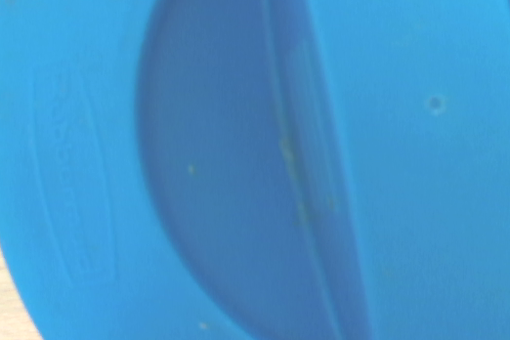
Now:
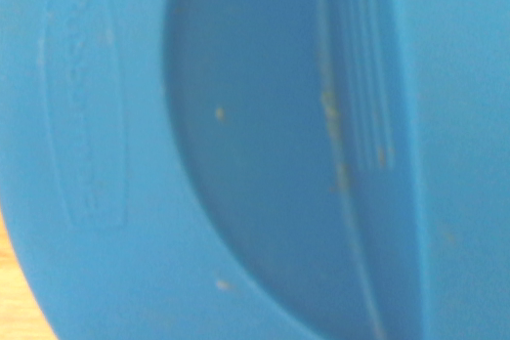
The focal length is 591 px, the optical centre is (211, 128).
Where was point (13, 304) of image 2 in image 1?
out of view
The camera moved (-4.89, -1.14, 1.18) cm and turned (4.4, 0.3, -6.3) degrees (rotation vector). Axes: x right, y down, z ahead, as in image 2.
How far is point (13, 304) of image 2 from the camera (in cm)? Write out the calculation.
In image 1: out of view, so can't triangulate
Estimated depth ≈ 30.2 cm
